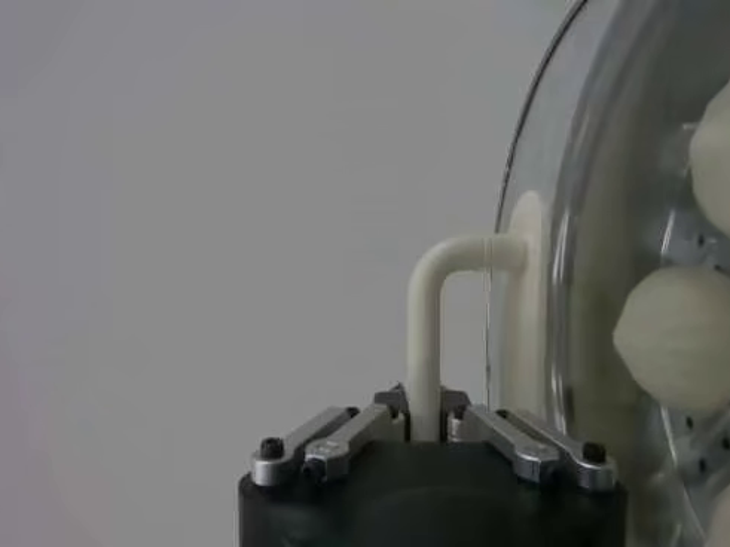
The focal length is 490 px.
**Question:** Tell me the distance from the viewpoint to pixel (x=323, y=262). Give it in centimeters. Tell me briefly.
**Answer:** Roughly 54.9 centimetres from the viewpoint.

**Question:** Pixel (x=344, y=280) — depth (centimeters)? Tell me briefly.
**Answer:** 54.8 centimetres from the camera.

**Question:** What's the z-distance of pixel (x=436, y=66) from the camera (centimeters)? Tell me briefly.
**Answer:** That's 54.5 centimetres.

**Question:** From this vantage point, how far off is pixel (x=286, y=342) (centimeters)? Tell me briefly.
**Answer:** Maybe 54.6 centimetres.

**Question:** Can you tell how far pixel (x=9, y=512) is from the camera (centimeters)? Tell me briefly.
**Answer:** About 54.2 centimetres.

